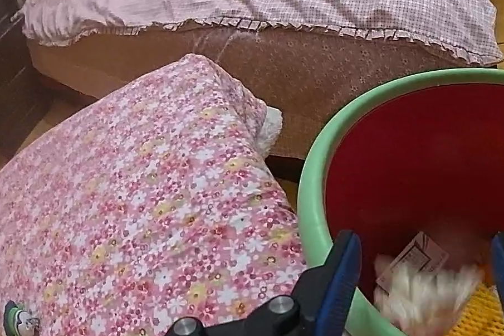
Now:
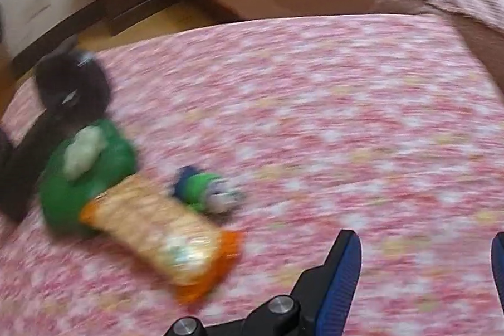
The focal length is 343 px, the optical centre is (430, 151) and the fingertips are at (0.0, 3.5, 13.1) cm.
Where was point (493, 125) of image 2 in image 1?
[212, 171]
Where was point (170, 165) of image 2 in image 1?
[4, 305]
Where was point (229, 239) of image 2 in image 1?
out of view
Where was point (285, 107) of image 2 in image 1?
[57, 220]
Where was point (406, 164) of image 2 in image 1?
[131, 250]
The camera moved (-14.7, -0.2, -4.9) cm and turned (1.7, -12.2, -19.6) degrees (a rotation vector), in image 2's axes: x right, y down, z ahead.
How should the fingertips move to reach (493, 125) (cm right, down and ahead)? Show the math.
Same point in image 1: (212, 171)
Lens distortion: too large to triangulate
Estimated depth ≈ 26.8 cm
Right of the camera = (x - centre x) × depth / focal length = (493 - 430) × 26.8 / 343 = 4.9 cm
Down from the camera = (y - centre y) × depth / focal length = (125 - 151) × 26.8 / 343 = -2.0 cm
Offset = (right, down, depth) - fingertips = (4.9, -2.0, 26.8) - (0.0, 3.5, 13.1) = (4.9, -5.5, 13.7) cm
Is that point where the fingertips would close? no
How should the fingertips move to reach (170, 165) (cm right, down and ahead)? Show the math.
Same point in image 1: (4, 305)
Lens distortion: too large to triangulate
Estimated depth ≈ 18.4 cm
Right of the camera ≈ -17.7 cm
Down from the camera ≈ 0.9 cm
Offset = (right, down, depth) - fingertips = (-17.7, 0.9, 18.4) - (0.0, 3.5, 13.1) = (-17.7, -2.6, 5.3) cm
Is that point where the fingertips would close? no
